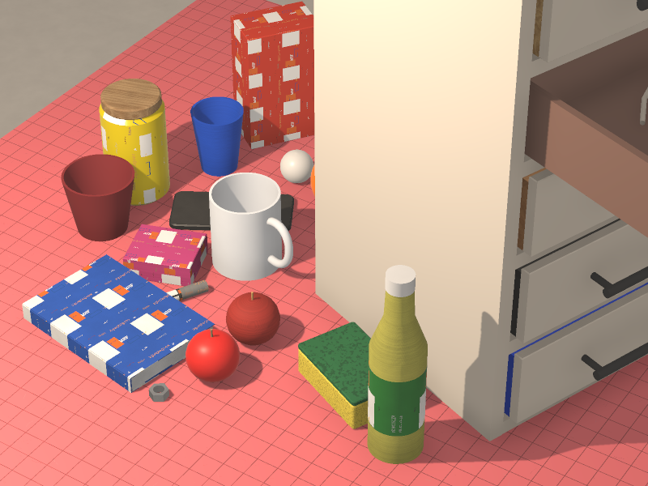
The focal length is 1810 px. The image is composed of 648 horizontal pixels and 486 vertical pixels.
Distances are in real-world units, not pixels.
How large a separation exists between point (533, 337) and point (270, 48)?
616mm

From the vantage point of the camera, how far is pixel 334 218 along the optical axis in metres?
2.024

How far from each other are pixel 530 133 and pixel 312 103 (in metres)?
0.684

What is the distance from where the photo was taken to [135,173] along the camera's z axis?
223.0cm

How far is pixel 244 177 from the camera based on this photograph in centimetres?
215.5

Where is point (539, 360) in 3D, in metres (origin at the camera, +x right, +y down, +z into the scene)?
(0.224, 0.122, 1.886)

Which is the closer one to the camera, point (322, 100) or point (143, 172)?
point (322, 100)

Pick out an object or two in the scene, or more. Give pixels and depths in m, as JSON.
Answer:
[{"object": "sponge", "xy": [339, 370], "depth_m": 1.958}, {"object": "box", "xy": [166, 254], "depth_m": 2.140}]

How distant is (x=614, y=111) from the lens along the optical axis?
1.786 meters

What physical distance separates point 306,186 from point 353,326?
13.01 inches

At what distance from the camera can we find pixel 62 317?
205.9 centimetres

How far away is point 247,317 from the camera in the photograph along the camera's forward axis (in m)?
2.017

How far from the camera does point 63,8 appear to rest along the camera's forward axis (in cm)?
428.9

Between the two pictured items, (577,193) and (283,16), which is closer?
(577,193)

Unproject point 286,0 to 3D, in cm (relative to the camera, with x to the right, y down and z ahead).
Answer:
(-9.0, -58.0, 431.7)

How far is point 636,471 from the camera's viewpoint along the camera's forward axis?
6.204 ft

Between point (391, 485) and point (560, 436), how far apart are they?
19.7 centimetres

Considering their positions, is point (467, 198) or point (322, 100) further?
point (322, 100)
